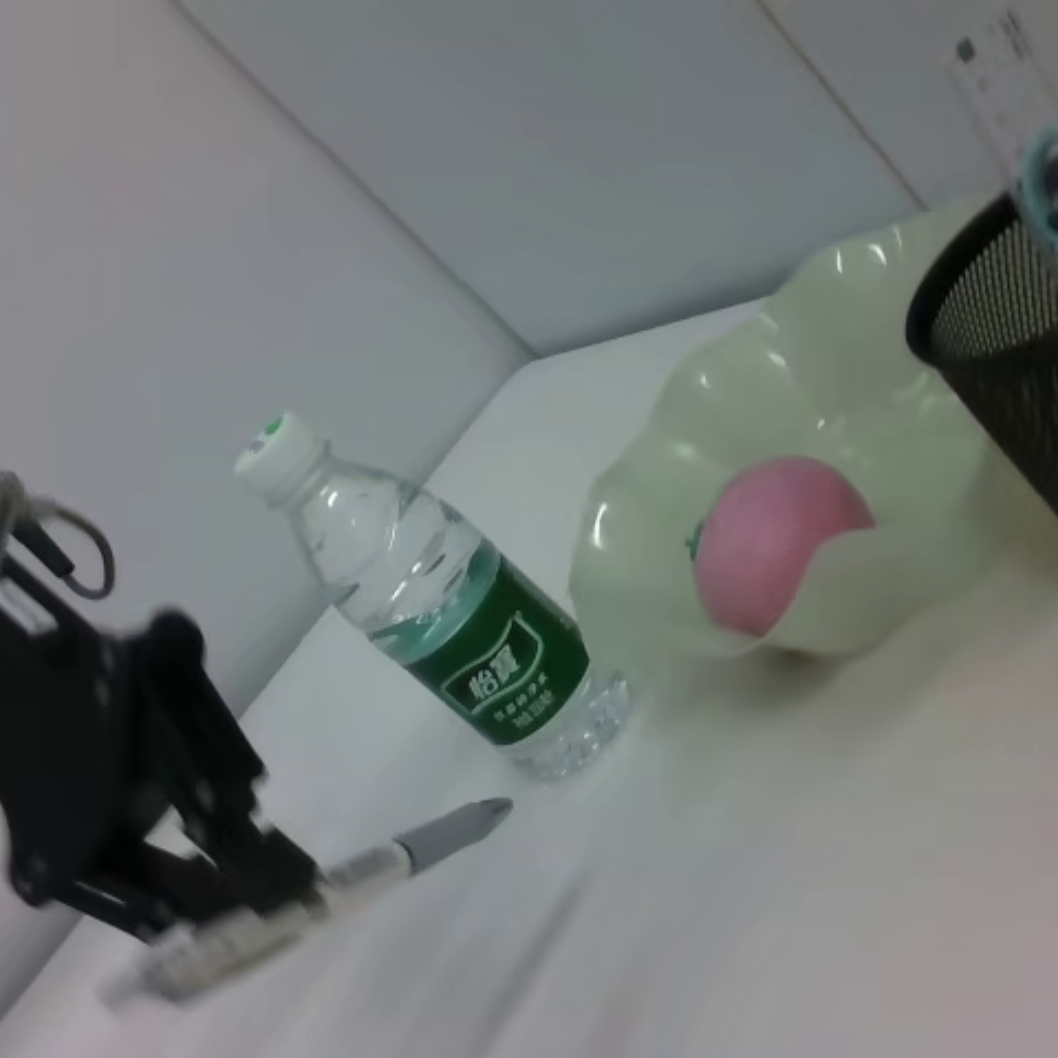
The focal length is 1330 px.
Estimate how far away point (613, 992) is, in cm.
42.2
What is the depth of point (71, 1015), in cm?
74.6
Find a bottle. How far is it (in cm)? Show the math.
Pixel: (413, 574)
Edge pixels: (263, 433), (599, 752)
Apparent size = sqrt((599 - 263)^2 + (752 - 433)^2) = 463 px
Real size: about 18.0 cm
Depth = focal length * real size / apparent size = 1330 * 18.0 / 463 = 51.7 cm
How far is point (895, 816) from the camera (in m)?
0.385
